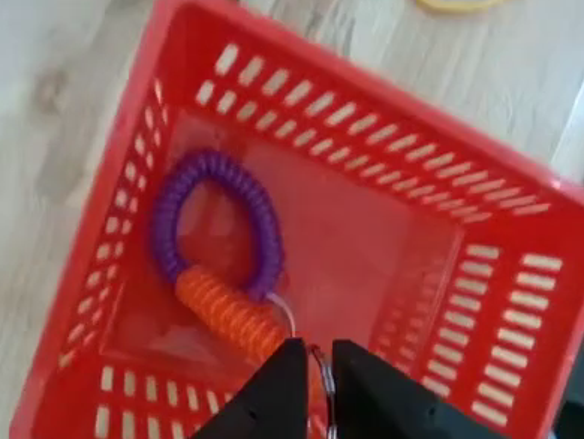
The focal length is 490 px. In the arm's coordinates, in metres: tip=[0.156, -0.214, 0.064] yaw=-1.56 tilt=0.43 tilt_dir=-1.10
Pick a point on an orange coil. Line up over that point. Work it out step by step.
Orange coil: at (231, 315)
Where the gripper would land: (260, 314)
Error right in the image ≈ -0.009 m
Error up in the image ≈ 0.001 m
Image right, in the arm's axes = (cos(yaw), sin(yaw)) = (cos(-1.56), sin(-1.56)) = (0.011, -1.000)
Image up, in the arm's axes = (-sin(yaw), cos(yaw)) = (1.000, 0.011)
Move = error right · image right + error up · image up = -0.009 · (0.011, -1.000) + 0.001 · (1.000, 0.011) = (0.001, 0.009) m
New position = tip + move = (0.156, -0.214) + (0.001, 0.009) = (0.157, -0.205) m
Distance to move = √(0.001² + 0.009²) = 0.009 m
Lined up before the move (within 0.02 m)? 0.009 < 0.02, so yes
